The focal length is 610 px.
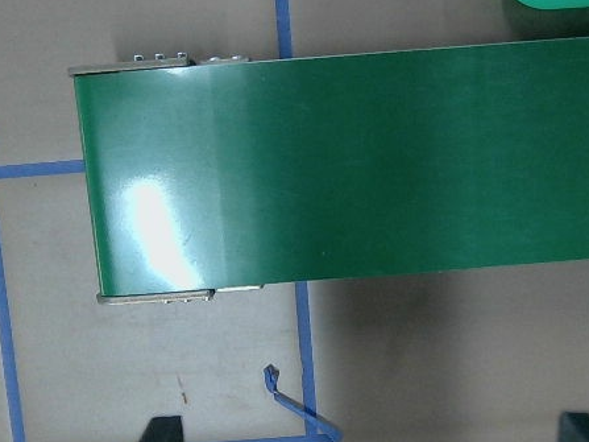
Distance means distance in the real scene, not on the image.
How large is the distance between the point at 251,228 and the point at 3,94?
0.754 feet

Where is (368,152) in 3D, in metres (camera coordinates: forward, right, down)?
(0.404, 0.049, -0.046)

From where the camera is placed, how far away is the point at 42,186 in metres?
0.489

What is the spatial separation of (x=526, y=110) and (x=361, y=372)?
0.809 feet

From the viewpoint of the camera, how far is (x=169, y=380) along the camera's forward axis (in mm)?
511

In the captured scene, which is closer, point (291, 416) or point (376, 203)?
point (376, 203)

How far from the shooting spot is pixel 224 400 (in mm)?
512

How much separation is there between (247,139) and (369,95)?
0.086 meters

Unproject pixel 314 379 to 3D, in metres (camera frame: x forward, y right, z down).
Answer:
(0.506, 0.017, 0.130)

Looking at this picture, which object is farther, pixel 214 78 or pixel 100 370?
pixel 100 370

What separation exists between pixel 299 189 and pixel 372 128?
63 millimetres

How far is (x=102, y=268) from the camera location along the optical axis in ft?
1.388

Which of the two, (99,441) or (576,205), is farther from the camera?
(99,441)

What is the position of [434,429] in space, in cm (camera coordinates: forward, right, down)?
(51.1, 11.7, 17.4)

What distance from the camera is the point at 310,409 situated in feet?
1.673

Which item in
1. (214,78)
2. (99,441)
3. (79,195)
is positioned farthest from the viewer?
(99,441)

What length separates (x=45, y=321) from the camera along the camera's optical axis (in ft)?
1.660

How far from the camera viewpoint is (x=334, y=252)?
16.30 inches

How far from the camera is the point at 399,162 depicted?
40.5 centimetres

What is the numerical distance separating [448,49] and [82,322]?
353mm

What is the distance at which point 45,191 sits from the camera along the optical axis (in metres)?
0.489

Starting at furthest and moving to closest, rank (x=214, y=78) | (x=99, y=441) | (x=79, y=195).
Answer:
(x=99, y=441)
(x=79, y=195)
(x=214, y=78)

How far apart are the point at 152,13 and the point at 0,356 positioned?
30.1 centimetres
